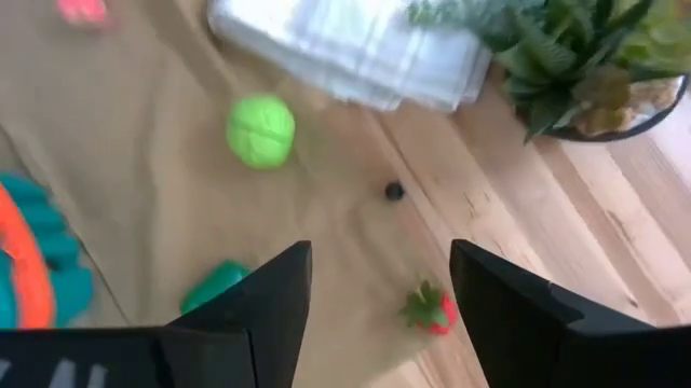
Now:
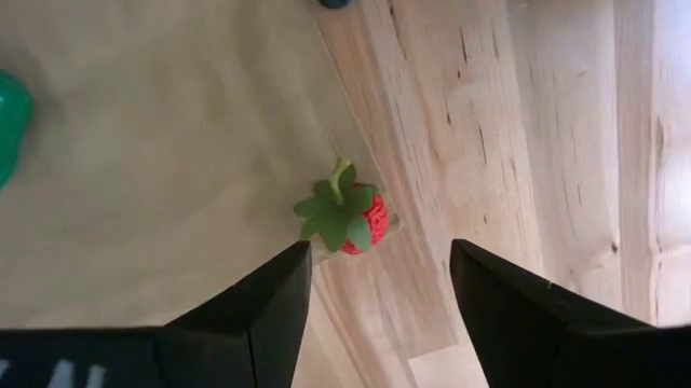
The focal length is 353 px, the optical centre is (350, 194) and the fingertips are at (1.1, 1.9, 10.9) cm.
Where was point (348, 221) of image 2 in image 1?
[431, 310]
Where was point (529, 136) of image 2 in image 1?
[528, 239]
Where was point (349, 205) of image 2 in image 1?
[429, 301]
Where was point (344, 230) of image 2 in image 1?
[430, 316]
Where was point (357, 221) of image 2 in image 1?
[436, 309]
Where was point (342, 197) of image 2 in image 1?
[424, 298]
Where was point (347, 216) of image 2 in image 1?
[429, 307]
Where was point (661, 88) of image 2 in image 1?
[599, 193]
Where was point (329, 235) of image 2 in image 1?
[424, 322]
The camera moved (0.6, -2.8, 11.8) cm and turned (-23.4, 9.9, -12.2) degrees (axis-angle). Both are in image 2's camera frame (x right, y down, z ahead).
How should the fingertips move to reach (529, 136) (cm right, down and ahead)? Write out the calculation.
Same point in image 1: (528, 239)
Lens distortion: small
Corrected for the turn = (528, 239) rotated by (23.4, -9.9, 12.2) degrees = (461, 124)
Disparity in x = 461 − 529 = -68 px
Pixels from centre = 461 − 350 = 111 px
Depth = (focal length × move right − pixels from centre × move ahead) ÷ disparity = (353 × 0.6 − 111 × 11.8) ÷ (-68) = (211.8 − 1309.8) ÷ (-68) = -1098 ÷ (-68) = 16.1 cm
Right of the camera = (x − centre x) × depth ÷ focal length = (529 − 350) × 16.1 ÷ 353 = 8.2 cm
Down from the camera = (y − centre y) × depth ÷ focal length = (136 − 194) × 16.1 ÷ 353 = -2.6 cm
From the fingertips = (right, down, depth) − fingertips = (8.2, -2.6, 16.1) − (1.1, 1.9, 10.9) = (7.1, -4.5, 5.2) cm
If I closed now, would that point be between the fingertips? no
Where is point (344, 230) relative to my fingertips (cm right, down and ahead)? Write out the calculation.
Same point in image 1: (430, 316)
Lens distortion: small
Corrected for the turn = (430, 316) rotated by (23.4, -9.9, 12.2) degrees = (354, 174)
Disparity in y = 174 − 230 = -56 px
Pixels from centre = 174 − 194 = -20 px
Depth = (focal length × move down − pixels from centre × move ahead) ÷ disparity = (353 × (-2.8) − (-20) × 11.8) ÷ (-56) = (-988.4 − (-236)) ÷ (-56) = -752.4 ÷ (-56) = 13.4 cm
Right of the camera = (x − centre x) × depth ÷ focal length = (344 − 350) × 13.4 ÷ 353 = -0.2 cm
Down from the camera = (y − centre y) × depth ÷ focal length = (230 − 194) × 13.4 ÷ 353 = 1.4 cm
From the fingertips = (right, down, depth) − fingertips = (-0.2, 1.4, 13.4) − (1.1, 1.9, 10.9) = (-1.3, -0.5, 2.5) cm
If I closed now, would that point be between the fingertips? no
